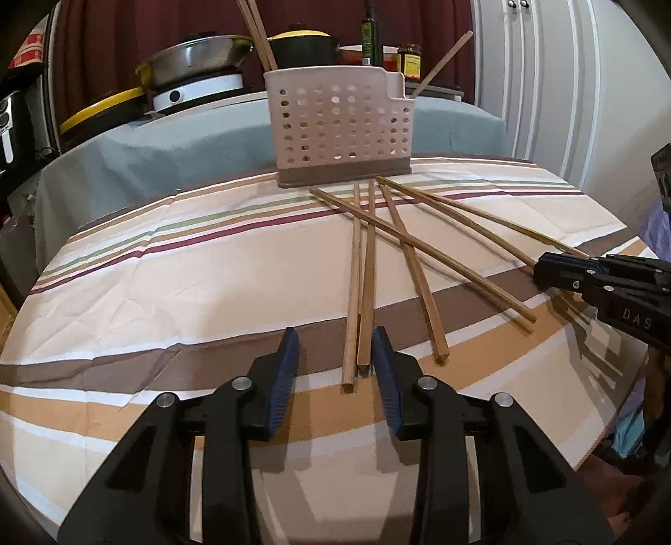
> how far between the striped tabletop seen at (168, 273) and the perforated utensil holder seen at (340, 134)
Options: 11.1 cm | 16.2 cm | 23.6 cm | 34.5 cm
23.6 cm
> Looking at this photo, what's the depth of the perforated utensil holder seen at (340, 134)?
Options: 41.8 cm | 27.5 cm
27.5 cm
> What is the depth value of the striped tabletop seen at (168, 273)?
Options: 18.2 cm | 35.3 cm
18.2 cm
> What's the camera's distance to the spot at (236, 87)?
Options: 493.9 cm | 106.5 cm | 229.3 cm | 49.4 cm
49.4 cm
> How much farther from the viewer is the spot at (163, 139) than the spot at (403, 445)?
Options: 17.3 cm | 29.4 cm | 6.0 cm | 10.2 cm
29.4 cm
> I'd like the distance from the camera to the spot at (193, 212).
Options: 27.0 cm | 12.9 cm | 6.2 cm | 56.3 cm
27.0 cm
> Depth of the spot at (359, 372) from the viewer?
Options: 11.9 cm | 27.9 cm | 18.2 cm
11.9 cm
> For this image, determine the depth of the spot at (470, 415).
Options: 6.4 cm | 2.5 cm | 1.5 cm | 4.0 cm
6.4 cm
